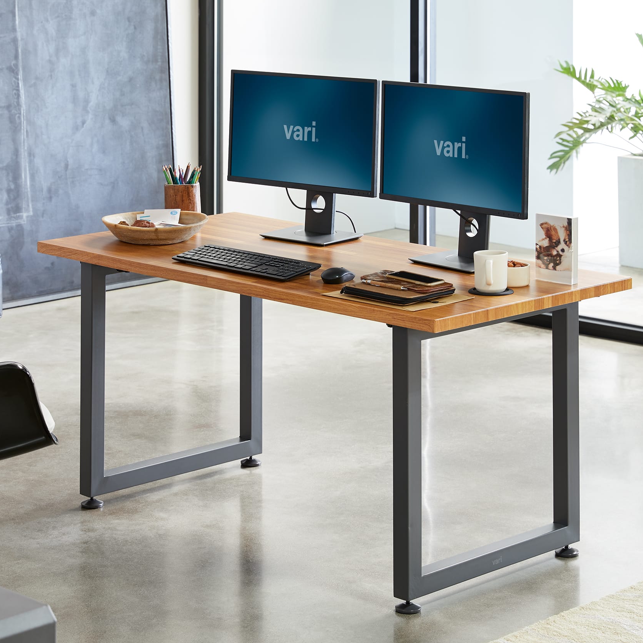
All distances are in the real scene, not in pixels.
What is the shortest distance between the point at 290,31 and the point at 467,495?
6250 millimetres

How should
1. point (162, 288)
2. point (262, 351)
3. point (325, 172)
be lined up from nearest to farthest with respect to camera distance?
point (325, 172) → point (262, 351) → point (162, 288)

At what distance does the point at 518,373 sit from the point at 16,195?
3280 mm

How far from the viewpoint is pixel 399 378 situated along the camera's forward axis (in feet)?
16.8

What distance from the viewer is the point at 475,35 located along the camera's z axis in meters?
11.0

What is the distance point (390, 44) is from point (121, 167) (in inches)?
65.1

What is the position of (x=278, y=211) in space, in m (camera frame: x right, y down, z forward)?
(-0.25, -0.65, 13.16)

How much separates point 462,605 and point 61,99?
22.3ft

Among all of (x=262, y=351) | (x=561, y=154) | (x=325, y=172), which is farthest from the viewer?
(x=561, y=154)

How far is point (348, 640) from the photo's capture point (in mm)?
4962

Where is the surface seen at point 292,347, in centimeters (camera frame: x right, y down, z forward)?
(-13, 12, 1018)

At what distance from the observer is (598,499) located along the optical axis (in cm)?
665

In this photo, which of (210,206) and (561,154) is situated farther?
(210,206)

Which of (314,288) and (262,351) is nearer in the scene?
(314,288)

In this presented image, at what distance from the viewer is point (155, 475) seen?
22.8ft

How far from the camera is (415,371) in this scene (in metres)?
5.14

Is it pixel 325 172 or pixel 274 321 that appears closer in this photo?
pixel 325 172

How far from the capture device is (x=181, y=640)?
196 inches

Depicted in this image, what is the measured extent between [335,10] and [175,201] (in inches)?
205

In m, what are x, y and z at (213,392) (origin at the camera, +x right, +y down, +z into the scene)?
(-0.43, 0.29, 8.86)

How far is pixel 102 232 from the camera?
23.7ft

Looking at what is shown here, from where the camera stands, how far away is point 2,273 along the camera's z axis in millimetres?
11183

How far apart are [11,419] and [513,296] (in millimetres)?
1604
